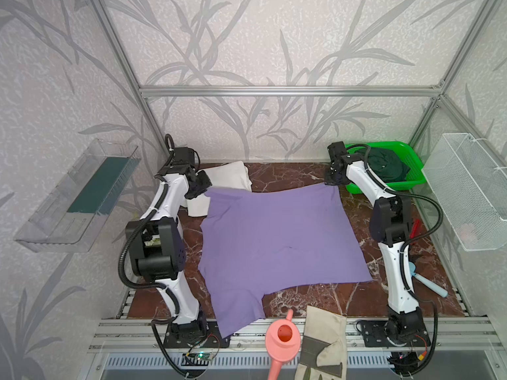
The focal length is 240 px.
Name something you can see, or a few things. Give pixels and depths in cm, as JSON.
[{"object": "purple t shirt", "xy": [251, 248], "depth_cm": 92.3}]
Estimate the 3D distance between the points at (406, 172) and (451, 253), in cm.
39.3
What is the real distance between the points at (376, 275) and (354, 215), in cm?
25.6
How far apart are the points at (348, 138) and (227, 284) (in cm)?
84.7
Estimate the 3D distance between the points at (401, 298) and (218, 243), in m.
0.637
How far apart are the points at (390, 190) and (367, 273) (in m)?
0.392
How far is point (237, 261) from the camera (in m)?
0.906
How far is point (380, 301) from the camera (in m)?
0.820
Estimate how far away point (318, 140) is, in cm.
120.5
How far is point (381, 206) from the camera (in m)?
0.620
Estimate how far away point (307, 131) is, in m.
1.160
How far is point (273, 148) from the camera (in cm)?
122.8
